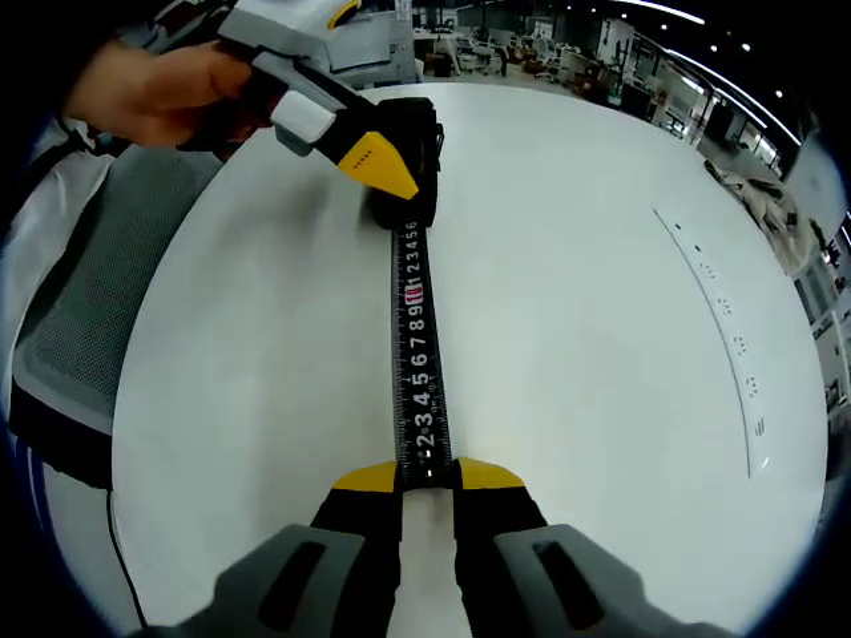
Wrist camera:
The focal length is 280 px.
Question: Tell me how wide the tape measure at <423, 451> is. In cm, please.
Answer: 2.2 cm

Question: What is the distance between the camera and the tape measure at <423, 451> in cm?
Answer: 11.2 cm

